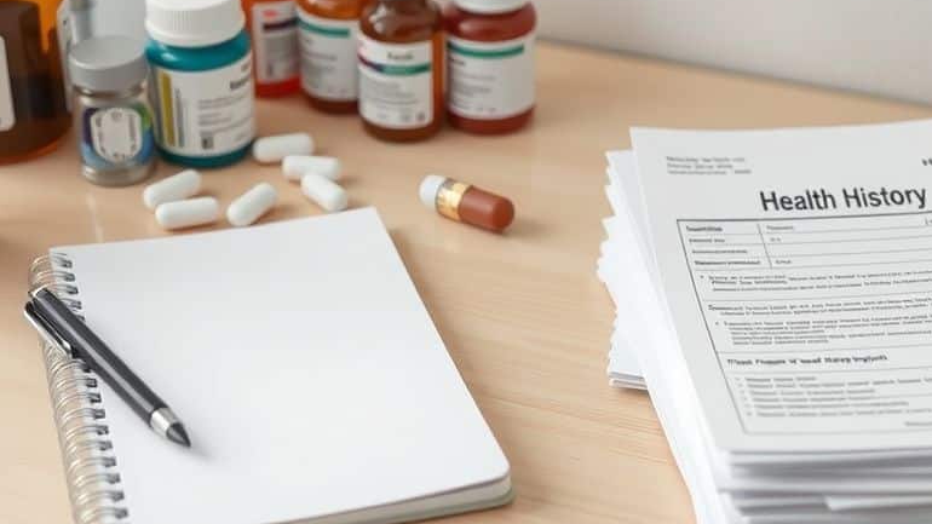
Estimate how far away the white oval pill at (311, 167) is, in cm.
91.0
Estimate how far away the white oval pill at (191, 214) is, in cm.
86.2
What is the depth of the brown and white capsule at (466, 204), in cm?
86.7
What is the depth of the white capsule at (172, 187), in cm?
88.2
